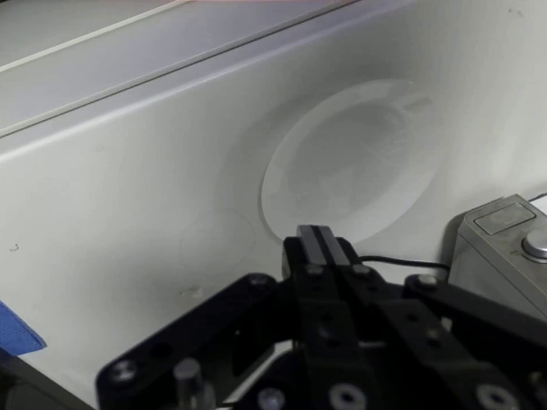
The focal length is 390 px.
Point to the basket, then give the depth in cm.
Basket not found.
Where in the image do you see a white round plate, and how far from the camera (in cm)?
(x=345, y=164), 37.9 centimeters
